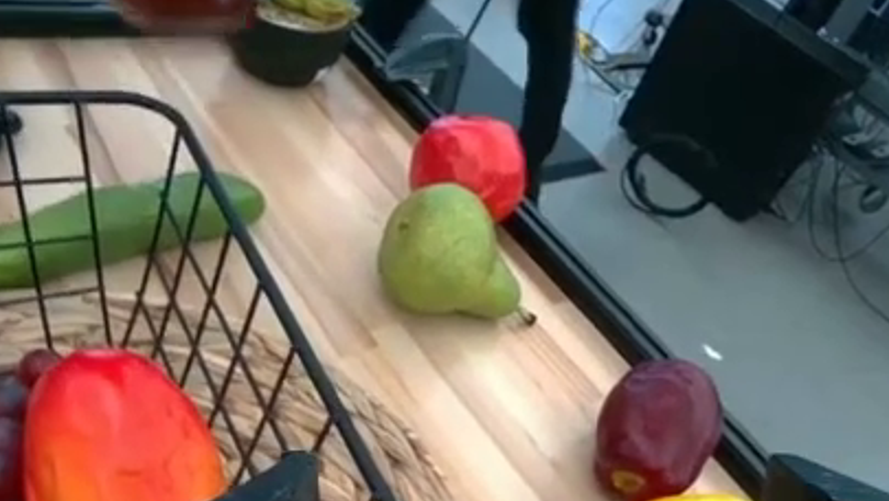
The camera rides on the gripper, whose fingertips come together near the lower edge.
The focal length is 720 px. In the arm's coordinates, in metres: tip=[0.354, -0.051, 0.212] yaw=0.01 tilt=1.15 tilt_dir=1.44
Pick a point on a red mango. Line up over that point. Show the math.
Red mango: at (115, 475)
Spot straight below the gripper: below the image
Error right in the image ~ -0.094 m
Error up in the image ~ 0.067 m
Image right, in the arm's axes = (cos(yaw), sin(yaw)) = (cos(0.01), sin(0.01)) = (1.000, 0.010)
Image up, in the arm's axes = (-sin(yaw), cos(yaw)) = (-0.010, 1.000)
Move = error right * image right + error up * image up = -0.094 * (1.000, 0.010) + 0.067 * (-0.010, 1.000) = (-0.095, 0.066) m
Goal = tip + move = (0.354, -0.051) + (-0.095, 0.066) = (0.259, 0.015) m
Distance to move = sqrt((-0.095)**2 + 0.066**2) = 0.116 m
Lined up before moving (within 0.02 m)? 0.116 >= 0.02, so no
